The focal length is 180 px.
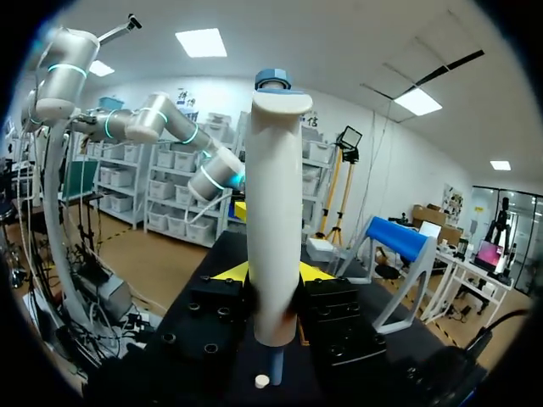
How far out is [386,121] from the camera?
8.318 ft

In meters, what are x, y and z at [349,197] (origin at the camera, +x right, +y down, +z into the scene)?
(1.164, -0.024, 2.658)

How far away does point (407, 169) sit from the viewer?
105.44 inches

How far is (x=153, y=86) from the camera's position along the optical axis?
2294 millimetres

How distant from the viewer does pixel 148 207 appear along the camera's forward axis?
2.13m

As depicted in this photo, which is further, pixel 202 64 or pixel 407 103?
pixel 202 64

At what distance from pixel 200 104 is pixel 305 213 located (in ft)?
7.87

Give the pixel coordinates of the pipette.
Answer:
(277,220)

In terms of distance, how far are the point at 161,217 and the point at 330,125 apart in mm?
2781

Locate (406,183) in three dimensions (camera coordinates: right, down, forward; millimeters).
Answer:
(2480, -283, 2704)

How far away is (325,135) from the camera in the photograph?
2.56 m

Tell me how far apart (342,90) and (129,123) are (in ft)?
9.06

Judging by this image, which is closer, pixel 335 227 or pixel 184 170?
pixel 184 170

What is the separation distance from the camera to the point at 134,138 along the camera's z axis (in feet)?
1.51

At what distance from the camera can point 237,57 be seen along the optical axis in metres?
1.84

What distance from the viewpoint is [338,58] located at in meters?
1.52

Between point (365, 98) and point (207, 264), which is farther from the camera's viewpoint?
point (365, 98)

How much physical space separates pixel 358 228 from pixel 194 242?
2501mm
